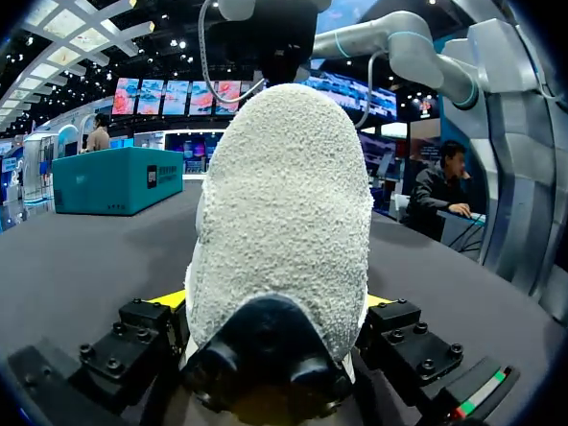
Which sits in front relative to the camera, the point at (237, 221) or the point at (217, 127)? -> The point at (237, 221)
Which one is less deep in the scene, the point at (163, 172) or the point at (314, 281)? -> The point at (314, 281)
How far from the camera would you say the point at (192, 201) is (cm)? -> Approx. 51.4 cm
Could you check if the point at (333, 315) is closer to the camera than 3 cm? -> Nope
